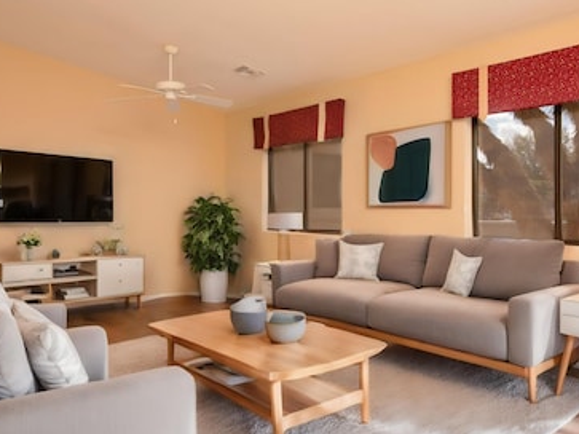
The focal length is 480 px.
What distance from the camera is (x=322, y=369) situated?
7.71ft

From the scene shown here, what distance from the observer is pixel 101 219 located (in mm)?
5910

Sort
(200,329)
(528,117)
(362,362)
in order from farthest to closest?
(528,117) → (200,329) → (362,362)

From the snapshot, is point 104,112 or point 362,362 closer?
point 362,362

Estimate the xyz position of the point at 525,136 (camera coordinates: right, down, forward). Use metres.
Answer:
(1.97, -0.67, 3.92)

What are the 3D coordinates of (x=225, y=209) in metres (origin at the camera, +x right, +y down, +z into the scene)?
(-0.84, -0.10, 6.44)

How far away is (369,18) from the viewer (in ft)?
12.3

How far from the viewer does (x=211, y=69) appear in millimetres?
5278

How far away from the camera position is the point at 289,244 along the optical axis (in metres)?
5.99

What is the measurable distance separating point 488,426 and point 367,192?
2877mm

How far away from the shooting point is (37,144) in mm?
5528

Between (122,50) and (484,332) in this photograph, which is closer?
(484,332)

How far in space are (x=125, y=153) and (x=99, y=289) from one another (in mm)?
1731

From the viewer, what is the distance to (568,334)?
9.59 ft

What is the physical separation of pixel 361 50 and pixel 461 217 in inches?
70.3

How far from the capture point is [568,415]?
2642 mm

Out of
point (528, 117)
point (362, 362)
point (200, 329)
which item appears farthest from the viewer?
point (528, 117)

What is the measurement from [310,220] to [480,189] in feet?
7.43

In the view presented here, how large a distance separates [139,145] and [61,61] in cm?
130

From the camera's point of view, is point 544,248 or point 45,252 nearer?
point 544,248

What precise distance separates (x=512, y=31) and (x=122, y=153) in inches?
181

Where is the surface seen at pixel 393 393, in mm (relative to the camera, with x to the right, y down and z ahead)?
(649, 1091, 3008)

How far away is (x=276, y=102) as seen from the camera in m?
6.13
